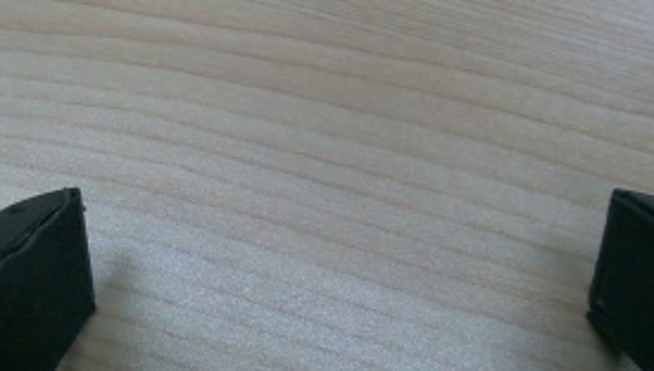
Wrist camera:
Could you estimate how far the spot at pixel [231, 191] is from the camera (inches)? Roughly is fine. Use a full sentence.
The spot at pixel [231, 191] is at a depth of 4 in.
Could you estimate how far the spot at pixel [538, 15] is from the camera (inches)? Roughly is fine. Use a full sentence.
The spot at pixel [538, 15] is at a depth of 5 in.
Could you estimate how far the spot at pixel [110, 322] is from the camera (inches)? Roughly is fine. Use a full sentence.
The spot at pixel [110, 322] is at a depth of 4 in.
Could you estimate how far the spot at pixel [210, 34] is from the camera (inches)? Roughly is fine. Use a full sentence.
The spot at pixel [210, 34] is at a depth of 5 in.
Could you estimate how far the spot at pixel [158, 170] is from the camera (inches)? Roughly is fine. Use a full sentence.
The spot at pixel [158, 170] is at a depth of 4 in.
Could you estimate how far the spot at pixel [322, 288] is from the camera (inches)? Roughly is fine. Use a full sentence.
The spot at pixel [322, 288] is at a depth of 4 in.
